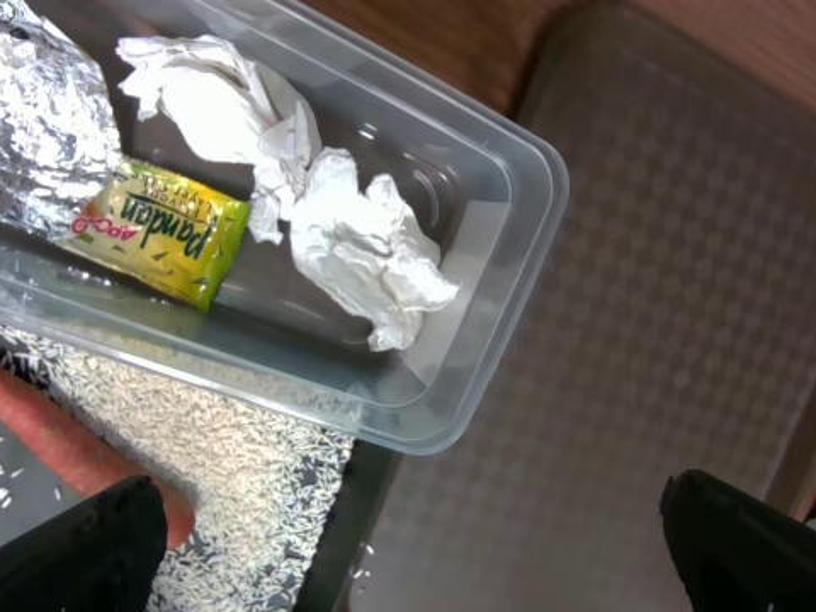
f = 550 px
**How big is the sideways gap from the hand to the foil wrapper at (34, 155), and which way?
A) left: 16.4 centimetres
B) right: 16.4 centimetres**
A

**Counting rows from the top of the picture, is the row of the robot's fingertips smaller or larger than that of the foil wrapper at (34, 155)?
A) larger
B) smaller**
A

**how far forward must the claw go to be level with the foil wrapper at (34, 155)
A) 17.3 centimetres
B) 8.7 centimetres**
A

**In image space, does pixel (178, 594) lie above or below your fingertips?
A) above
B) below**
B

